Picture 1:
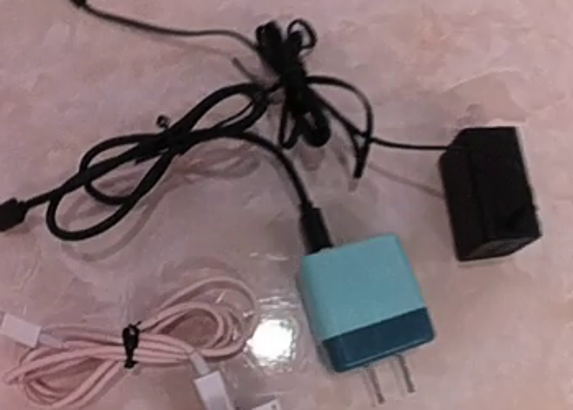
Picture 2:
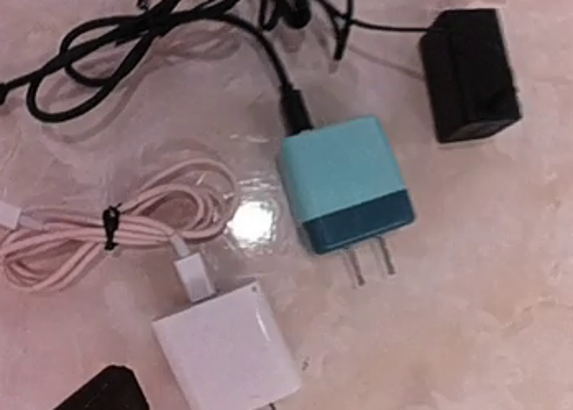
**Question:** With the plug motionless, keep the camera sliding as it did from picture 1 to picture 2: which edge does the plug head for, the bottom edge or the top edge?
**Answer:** the top edge

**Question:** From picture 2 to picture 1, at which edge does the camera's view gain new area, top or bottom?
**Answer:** top

